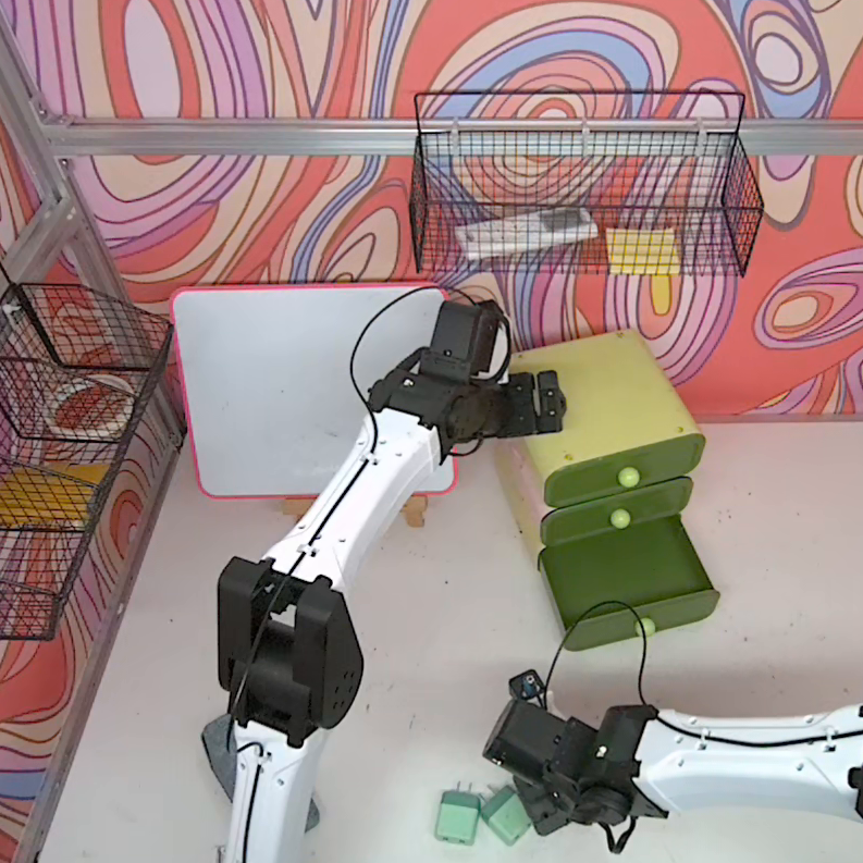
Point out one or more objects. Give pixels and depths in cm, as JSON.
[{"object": "green top drawer", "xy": [675, 456], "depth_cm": 92.2}, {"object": "grey box in back basket", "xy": [495, 234], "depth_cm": 90.6}, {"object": "yellow item in left basket", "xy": [29, 496], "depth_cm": 72.9}, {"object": "yellow block in back basket", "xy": [639, 245], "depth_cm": 92.2}]
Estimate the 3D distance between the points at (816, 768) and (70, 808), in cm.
79.6
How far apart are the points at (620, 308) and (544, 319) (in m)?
0.108
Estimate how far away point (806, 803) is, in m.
0.524
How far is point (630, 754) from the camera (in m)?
0.608
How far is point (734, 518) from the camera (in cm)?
111.5
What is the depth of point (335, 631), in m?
0.561
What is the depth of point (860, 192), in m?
0.986
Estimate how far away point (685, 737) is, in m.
0.584
